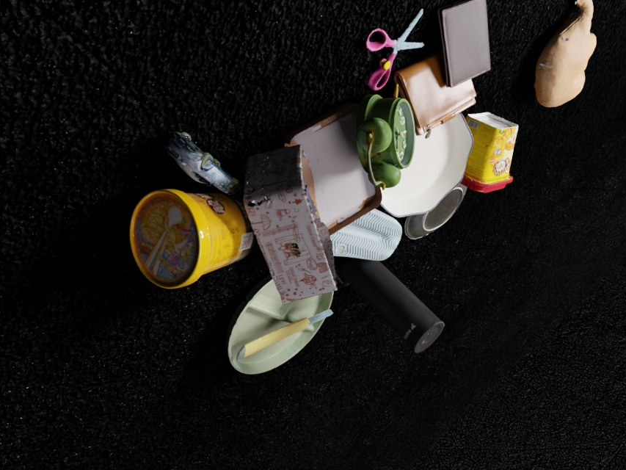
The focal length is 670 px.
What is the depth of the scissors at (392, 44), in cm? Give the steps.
Opposite edges: (422, 9), (372, 90)
True span across the view: about 13.4 cm
Span in the image = sqrt((422 - 372)^2 + (90 - 9)^2) = 95 px
Distance from the camera = focal length * true span / span in the image = 670 * 13.4 / 95 = 94.5 cm
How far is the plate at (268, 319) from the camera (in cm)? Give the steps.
Opposite edges: (231, 365), (333, 292)
True span across the view: about 21.8 cm
Span in the image = sqrt((333 - 231)^2 + (365 - 292)^2) = 125 px
Distance from the camera = focal length * true span / span in the image = 670 * 21.8 / 125 = 116.8 cm
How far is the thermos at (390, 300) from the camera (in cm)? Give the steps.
Opposite edges: (338, 258), (428, 348)
True span across the view: about 22.0 cm
Span in the image = sqrt((428 - 338)^2 + (348 - 258)^2) = 127 px
Distance from the camera = focal length * true span / span in the image = 670 * 22.0 / 127 = 116.1 cm
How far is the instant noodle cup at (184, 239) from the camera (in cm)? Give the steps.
Opposite edges: (129, 238), (253, 238)
True span across the view: about 15.4 cm
Span in the image = 253 - 129 = 124 px
Distance from the camera = focal length * true span / span in the image = 670 * 15.4 / 124 = 83.2 cm
